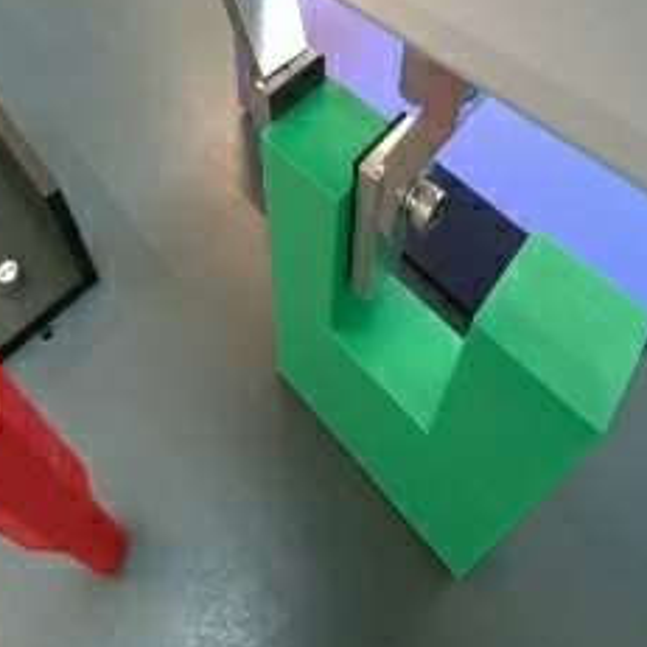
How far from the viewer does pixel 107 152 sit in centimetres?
25.5

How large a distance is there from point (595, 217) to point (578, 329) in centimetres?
10.4

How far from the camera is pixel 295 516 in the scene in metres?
0.178

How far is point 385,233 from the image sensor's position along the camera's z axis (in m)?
0.124

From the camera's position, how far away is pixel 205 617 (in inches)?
6.33

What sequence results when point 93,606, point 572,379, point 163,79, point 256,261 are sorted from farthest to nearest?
point 163,79
point 256,261
point 93,606
point 572,379

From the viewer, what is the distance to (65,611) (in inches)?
6.20

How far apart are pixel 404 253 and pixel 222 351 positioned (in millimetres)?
104

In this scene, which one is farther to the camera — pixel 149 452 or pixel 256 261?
pixel 256 261

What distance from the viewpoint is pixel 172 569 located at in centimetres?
16.6

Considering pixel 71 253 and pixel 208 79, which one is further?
pixel 208 79

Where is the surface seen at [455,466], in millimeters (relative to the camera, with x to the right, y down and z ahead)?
(41, 33, 137)

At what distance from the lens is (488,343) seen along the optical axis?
0.102m

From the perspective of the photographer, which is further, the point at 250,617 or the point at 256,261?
the point at 256,261

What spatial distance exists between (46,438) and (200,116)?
0.204 metres

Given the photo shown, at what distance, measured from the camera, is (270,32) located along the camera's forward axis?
0.126 metres

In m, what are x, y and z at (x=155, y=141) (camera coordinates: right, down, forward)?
(-0.102, -0.083, 0.261)

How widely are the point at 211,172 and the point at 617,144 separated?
0.224 meters

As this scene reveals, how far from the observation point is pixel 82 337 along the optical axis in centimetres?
20.4

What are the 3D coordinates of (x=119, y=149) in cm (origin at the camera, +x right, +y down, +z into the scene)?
(-12.2, -7.8, 25.6)

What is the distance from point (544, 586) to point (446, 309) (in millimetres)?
101

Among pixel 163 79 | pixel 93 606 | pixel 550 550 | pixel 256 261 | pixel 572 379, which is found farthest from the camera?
pixel 163 79

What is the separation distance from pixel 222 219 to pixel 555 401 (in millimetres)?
187
